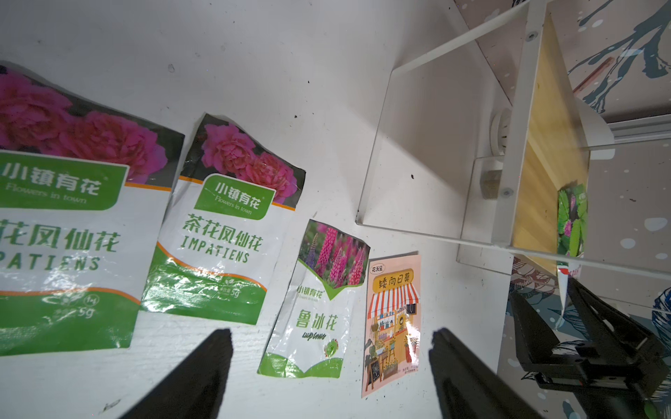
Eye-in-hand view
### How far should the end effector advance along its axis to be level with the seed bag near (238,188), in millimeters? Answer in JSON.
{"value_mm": 124}

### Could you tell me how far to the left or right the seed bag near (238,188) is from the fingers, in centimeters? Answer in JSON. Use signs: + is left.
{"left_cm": 7.9}

